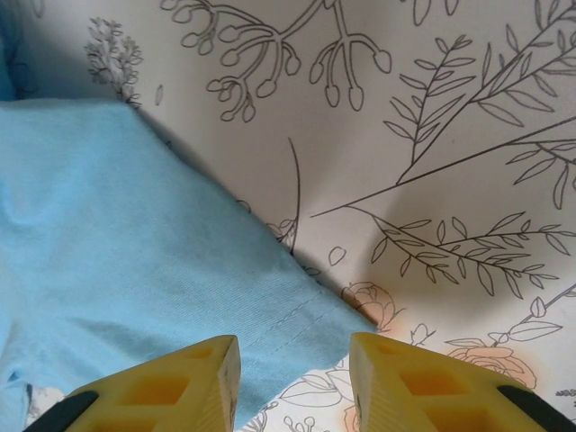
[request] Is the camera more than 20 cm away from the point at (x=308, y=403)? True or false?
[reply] False
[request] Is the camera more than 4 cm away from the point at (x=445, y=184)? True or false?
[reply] True
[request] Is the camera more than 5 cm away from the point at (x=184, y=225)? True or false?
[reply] True
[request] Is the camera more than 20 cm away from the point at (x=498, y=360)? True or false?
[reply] False
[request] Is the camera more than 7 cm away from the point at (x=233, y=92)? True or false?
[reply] True
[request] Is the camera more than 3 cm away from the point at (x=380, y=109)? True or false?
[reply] True
